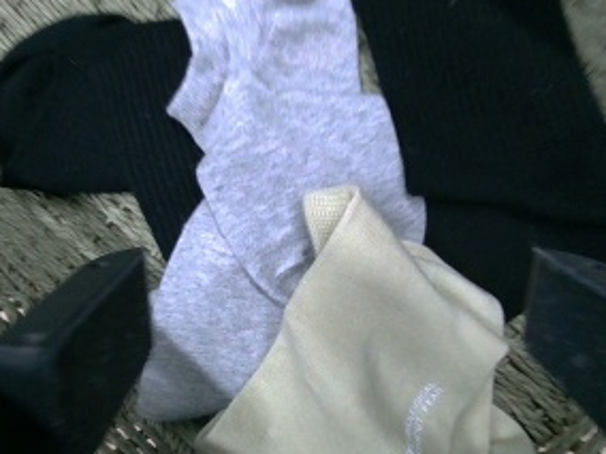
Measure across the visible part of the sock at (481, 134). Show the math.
Physical span ≈ 7.4 cm
Edge pixels: (403, 160), (592, 98)
Span in pixels = √((592 − 403)² + (160 − 98)²) = 199 px
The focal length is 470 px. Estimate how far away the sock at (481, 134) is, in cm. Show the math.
Depth = focal length × physical span ÷ span in pixels = 470 × 7.4 ÷ 199 = 17.5 cm
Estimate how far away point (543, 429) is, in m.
0.178
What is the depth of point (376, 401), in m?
0.153
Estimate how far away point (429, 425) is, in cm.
15.4
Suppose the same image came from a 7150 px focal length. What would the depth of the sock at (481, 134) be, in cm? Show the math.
Depth = focal length × physical span ÷ span in pixels = 7150 × 7.4 ÷ 199 = 265.9 cm
